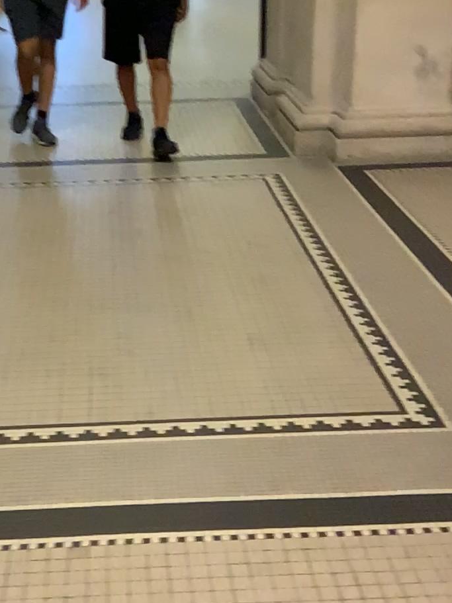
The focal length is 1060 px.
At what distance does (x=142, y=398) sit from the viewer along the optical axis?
3118 millimetres

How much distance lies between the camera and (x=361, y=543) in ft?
8.12

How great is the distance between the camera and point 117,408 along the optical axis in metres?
3.06

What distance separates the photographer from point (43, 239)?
4.42m

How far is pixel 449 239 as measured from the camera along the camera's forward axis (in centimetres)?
444

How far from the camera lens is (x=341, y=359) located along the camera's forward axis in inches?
133

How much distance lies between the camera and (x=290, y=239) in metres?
4.44

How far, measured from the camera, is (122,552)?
7.93 ft

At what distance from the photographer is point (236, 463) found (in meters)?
2.78
